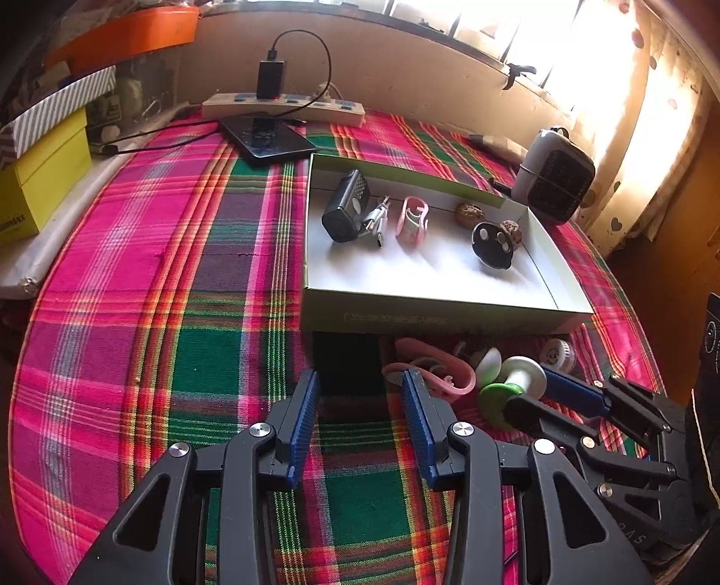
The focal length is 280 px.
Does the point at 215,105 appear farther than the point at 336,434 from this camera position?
Yes

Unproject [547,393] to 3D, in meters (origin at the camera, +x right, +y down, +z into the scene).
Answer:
(0.114, 0.054, 0.135)

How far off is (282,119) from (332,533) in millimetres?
452

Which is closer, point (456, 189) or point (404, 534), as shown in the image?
point (404, 534)

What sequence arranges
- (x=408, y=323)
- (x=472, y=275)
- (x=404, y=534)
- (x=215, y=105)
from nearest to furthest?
(x=404, y=534) → (x=408, y=323) → (x=472, y=275) → (x=215, y=105)

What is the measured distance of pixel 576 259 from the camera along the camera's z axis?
1.027 ft

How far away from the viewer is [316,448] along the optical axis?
11.7 cm

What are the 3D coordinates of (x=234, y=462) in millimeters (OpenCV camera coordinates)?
(-34, 43, 62)

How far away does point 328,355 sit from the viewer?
14.6cm

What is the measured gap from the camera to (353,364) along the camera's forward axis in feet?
0.48

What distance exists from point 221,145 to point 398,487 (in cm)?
35.7

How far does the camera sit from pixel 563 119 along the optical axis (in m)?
0.47

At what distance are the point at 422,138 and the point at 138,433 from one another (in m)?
0.52

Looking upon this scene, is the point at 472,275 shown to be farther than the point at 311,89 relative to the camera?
No

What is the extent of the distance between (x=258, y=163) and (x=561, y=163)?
0.38 meters

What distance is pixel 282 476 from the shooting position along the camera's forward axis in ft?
0.21

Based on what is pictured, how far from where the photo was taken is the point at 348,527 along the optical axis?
97 millimetres

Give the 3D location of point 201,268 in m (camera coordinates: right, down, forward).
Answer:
(-0.102, -0.024, 0.156)

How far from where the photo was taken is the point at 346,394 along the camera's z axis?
13.6 centimetres

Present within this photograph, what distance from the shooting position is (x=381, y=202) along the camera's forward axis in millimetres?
227

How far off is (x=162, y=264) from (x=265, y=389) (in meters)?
0.11

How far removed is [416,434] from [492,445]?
0.091 feet

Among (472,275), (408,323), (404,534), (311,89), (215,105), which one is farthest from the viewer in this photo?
(311,89)
